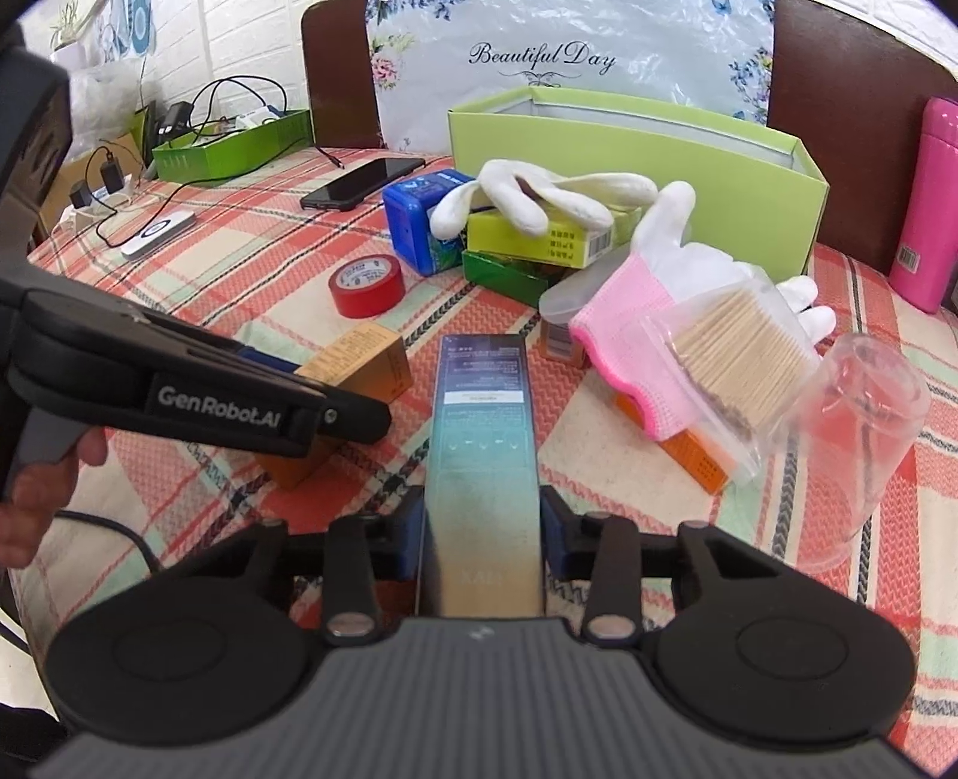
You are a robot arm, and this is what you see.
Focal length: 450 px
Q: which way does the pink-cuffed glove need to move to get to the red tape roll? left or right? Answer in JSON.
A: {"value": "left"}
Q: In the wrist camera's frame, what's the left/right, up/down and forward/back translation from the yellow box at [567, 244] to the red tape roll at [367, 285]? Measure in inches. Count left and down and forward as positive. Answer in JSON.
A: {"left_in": 4.2, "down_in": 0.2, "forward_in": 2.2}
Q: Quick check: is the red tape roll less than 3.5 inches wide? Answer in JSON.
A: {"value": true}
